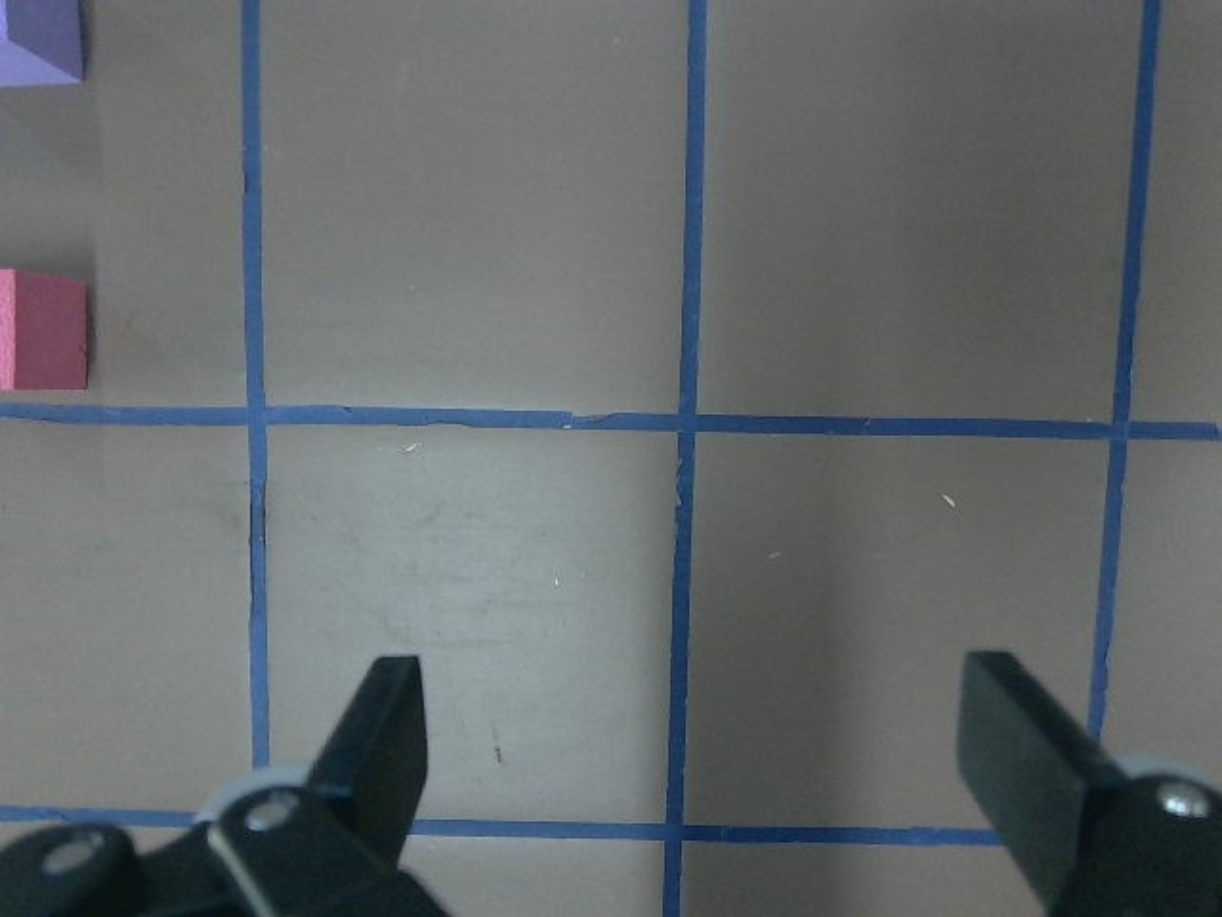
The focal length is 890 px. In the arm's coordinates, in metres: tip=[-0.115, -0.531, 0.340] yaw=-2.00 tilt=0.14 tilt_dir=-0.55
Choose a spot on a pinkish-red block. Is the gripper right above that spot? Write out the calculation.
Pinkish-red block: at (41, 306)
Where the gripper would land: (652, 481)
Gap right in the picture ≈ -0.315 m
Gap up in the picture ≈ 0.098 m
Picture right, in the arm's axes = (cos(yaw), sin(yaw)) = (cos(-2.00), sin(-2.00)) = (-0.416, -0.909)
Picture up, in the arm's axes = (-sin(yaw), cos(yaw)) = (0.909, -0.416)
Move = gap right × picture right + gap up × picture up = -0.315 × (-0.416, -0.909) + 0.098 × (0.909, -0.416) = (0.220, 0.246) m
New position = tip + move = (-0.115, -0.531) + (0.220, 0.246) = (0.105, -0.285) m
Length of the move = √(0.220² + 0.246²) = 0.330 m
Lined up (within 0.02 m)? 0.330 ≥ 0.02, so no
